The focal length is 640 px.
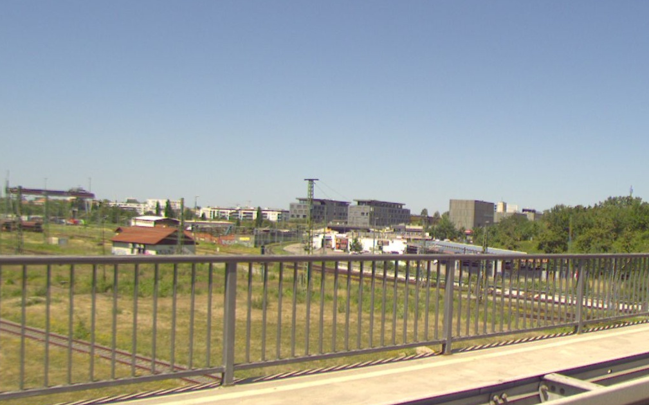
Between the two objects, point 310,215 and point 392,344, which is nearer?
point 392,344

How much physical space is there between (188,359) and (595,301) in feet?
128

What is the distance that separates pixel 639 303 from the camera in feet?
27.8

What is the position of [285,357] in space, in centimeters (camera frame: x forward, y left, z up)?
(4388, 254, -1016)

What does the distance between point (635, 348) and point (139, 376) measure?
36.1 m

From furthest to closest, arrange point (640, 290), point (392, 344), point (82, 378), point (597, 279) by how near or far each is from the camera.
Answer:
point (392, 344)
point (82, 378)
point (640, 290)
point (597, 279)

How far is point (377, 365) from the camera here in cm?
4119

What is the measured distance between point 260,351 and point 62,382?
12.9 metres

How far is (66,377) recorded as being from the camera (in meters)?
38.1

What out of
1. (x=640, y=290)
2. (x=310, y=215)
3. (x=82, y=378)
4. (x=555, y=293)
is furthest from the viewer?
(x=310, y=215)

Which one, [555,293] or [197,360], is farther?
[197,360]

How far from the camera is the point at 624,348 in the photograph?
6.67m

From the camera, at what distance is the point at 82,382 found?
1463 inches

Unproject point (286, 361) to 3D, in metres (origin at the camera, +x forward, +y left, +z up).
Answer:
(42.56, 2.42, -10.13)

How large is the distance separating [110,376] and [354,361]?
1469cm

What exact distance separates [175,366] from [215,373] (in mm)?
3570

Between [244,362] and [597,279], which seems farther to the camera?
[244,362]

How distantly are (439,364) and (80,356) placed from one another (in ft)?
77.8

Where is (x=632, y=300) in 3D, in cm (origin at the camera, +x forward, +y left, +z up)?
(835, -429, -130)

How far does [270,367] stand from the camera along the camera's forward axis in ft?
134

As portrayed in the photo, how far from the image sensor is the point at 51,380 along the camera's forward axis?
37.2 meters

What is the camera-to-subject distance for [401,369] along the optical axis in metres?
40.4

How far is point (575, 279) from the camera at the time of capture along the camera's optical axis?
7546 millimetres
